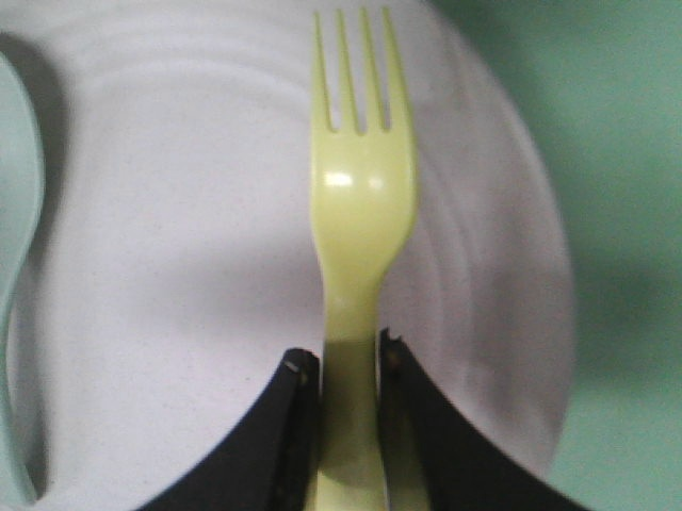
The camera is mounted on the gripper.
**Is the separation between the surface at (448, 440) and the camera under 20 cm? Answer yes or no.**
Yes

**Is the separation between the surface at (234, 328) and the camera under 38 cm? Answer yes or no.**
Yes

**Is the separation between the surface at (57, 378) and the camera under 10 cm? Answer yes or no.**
No

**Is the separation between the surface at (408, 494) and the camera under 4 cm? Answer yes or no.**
No

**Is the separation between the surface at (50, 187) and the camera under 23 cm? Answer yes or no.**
Yes

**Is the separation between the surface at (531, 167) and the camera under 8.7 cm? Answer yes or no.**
No

